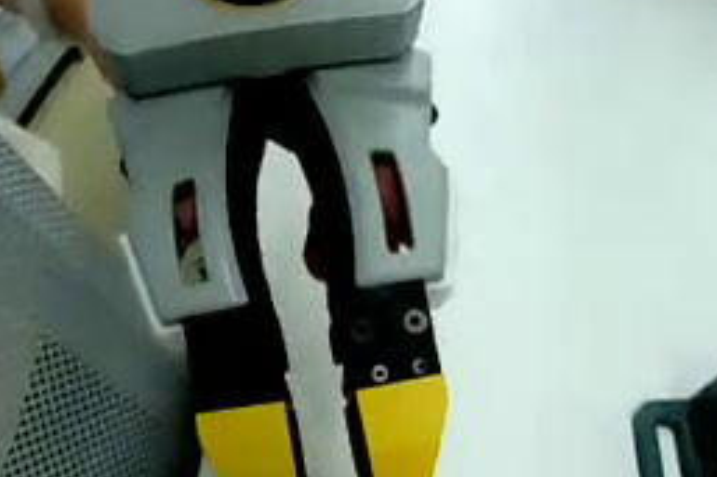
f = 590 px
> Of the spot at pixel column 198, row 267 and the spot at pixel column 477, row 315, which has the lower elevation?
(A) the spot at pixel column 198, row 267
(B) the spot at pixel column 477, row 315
(B) the spot at pixel column 477, row 315
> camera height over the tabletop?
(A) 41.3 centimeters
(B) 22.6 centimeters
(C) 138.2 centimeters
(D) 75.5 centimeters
(B) 22.6 centimeters
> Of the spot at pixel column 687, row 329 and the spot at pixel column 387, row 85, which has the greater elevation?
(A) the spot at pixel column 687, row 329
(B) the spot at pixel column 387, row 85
(B) the spot at pixel column 387, row 85
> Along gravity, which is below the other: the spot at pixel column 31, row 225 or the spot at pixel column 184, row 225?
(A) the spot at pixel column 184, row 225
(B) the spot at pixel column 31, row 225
(B) the spot at pixel column 31, row 225
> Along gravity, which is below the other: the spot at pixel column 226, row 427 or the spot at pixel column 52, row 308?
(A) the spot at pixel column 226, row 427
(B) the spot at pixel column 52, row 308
(B) the spot at pixel column 52, row 308
